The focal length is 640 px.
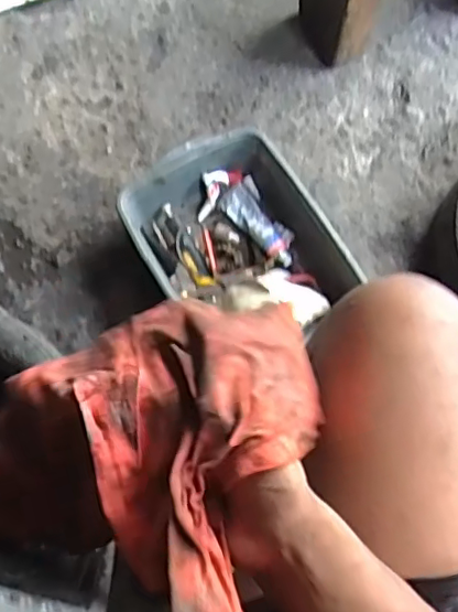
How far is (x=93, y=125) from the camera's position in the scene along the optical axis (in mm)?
1018

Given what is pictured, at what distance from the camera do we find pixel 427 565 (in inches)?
15.49

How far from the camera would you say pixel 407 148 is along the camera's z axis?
1032mm

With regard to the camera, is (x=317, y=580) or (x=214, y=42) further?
(x=214, y=42)

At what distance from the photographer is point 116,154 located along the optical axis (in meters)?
0.997

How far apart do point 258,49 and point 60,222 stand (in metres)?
0.429

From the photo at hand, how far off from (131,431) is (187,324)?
0.235 feet

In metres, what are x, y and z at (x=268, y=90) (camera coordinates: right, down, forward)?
(0.058, -0.333, 1.051)

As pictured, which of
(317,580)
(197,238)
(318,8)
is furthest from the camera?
(318,8)

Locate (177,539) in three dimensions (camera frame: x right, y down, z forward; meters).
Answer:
(-0.028, 0.127, 0.336)

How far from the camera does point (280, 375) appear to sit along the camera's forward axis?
37.9 cm

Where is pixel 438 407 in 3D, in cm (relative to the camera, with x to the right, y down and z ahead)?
(13.5, 6.7, 42.6)

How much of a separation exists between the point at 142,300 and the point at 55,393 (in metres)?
0.630

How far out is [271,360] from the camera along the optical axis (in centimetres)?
38.1

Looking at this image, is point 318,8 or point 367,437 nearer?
point 367,437

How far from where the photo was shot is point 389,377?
1.426 ft

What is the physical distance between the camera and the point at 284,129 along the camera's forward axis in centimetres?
102.9

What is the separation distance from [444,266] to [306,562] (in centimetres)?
65.4

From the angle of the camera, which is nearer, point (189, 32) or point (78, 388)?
point (78, 388)

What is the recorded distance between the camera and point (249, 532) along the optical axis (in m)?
0.352

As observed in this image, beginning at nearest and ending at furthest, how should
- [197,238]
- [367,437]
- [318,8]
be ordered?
[367,437] < [197,238] < [318,8]

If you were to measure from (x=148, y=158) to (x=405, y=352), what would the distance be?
65.9cm

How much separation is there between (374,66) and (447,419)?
0.796 meters
